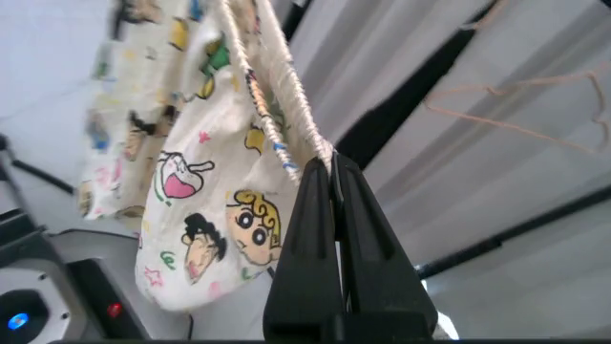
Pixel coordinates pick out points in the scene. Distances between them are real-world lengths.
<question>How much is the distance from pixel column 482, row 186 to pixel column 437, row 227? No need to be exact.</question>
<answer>24 cm.</answer>
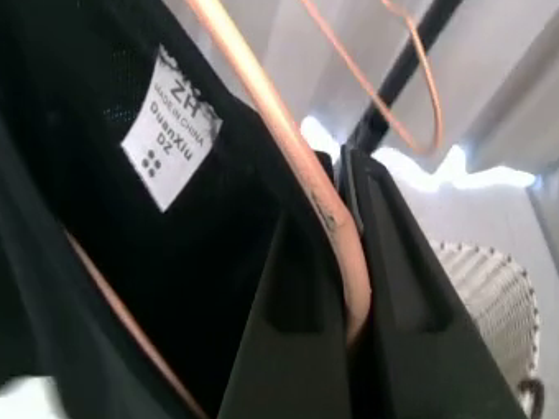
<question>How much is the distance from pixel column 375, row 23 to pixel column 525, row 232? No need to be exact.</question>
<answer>83 cm.</answer>
